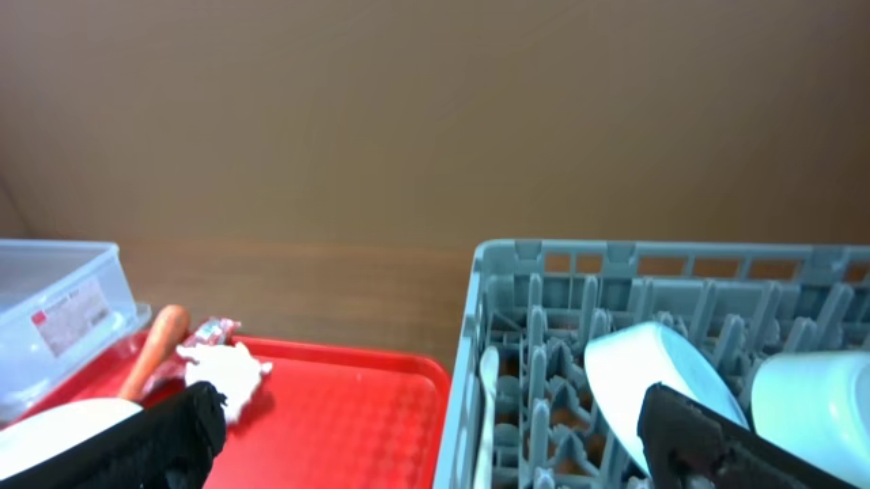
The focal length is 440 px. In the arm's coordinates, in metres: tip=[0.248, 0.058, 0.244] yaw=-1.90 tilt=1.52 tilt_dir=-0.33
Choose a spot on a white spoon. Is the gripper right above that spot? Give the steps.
White spoon: pixel (491, 355)
Where the gripper would land: below the image
Error right in the image ≈ 0.040 m
Error up in the image ≈ 0.250 m
Image right, in the arm's axes = (cos(yaw), sin(yaw)) = (cos(-1.90), sin(-1.90)) = (-0.323, -0.946)
Image up, in the arm's axes = (-sin(yaw), cos(yaw)) = (0.946, -0.323)
Move = error right × image right + error up × image up = 0.040 × (-0.323, -0.946) + 0.250 × (0.946, -0.323) = (0.224, -0.119) m
New position = tip + move = (0.248, 0.058) + (0.224, -0.119) = (0.472, -0.061) m
Length of the move = √(0.224² + (-0.119)²) = 0.254 m
Lined up (within 0.02 m)? 0.254 ≥ 0.02, so no
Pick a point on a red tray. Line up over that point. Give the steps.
Red tray: pixel (336, 428)
Where the gripper would land: below the image
Error right in the image ≈ -0.107 m
Error up in the image ≈ 0.211 m
Image right, in the arm's axes = (cos(yaw), sin(yaw)) = (cos(-1.90), sin(-1.90)) = (-0.323, -0.946)
Image up, in the arm's axes = (-sin(yaw), cos(yaw)) = (0.946, -0.323)
Move = error right × image right + error up × image up = -0.107 × (-0.323, -0.946) + 0.211 × (0.946, -0.323) = (0.234, 0.033) m
New position = tip + move = (0.248, 0.058) + (0.234, 0.033) = (0.482, 0.091) m
Length of the move = √(0.234² + 0.033²) = 0.236 m
Lined up before the move (within 0.02 m)? 0.236 ≥ 0.02, so no
